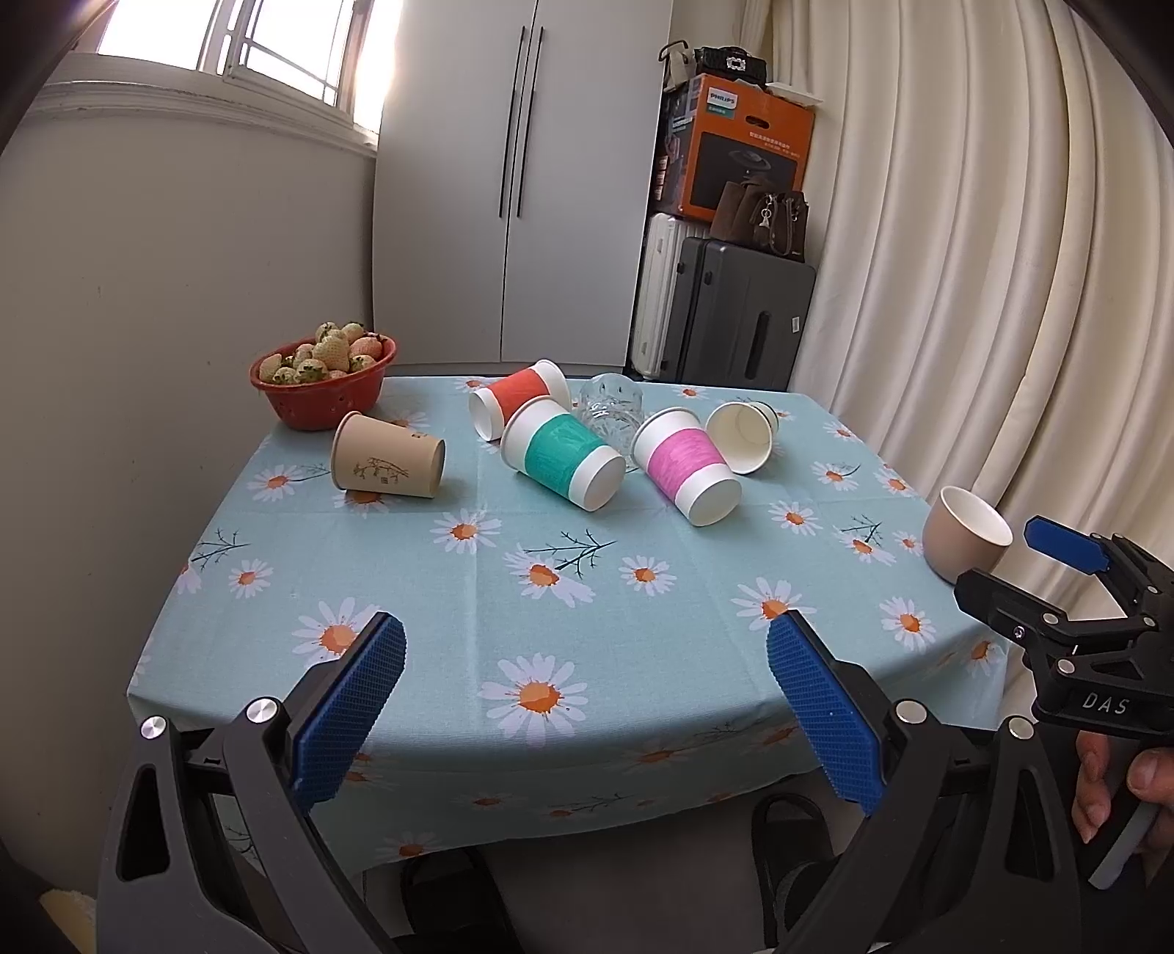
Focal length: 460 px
(1) From this photo, how wide is the teal-banded cup seen at column 548, row 445?
Solution: 6.0 cm
(2) What gripper opening do I need for the pink-sleeved cup seen at column 674, row 448?
Solution: 6.0 cm
(3) Please tell me how long the teal-banded cup seen at column 548, row 445 is.
Solution: 10.7 cm
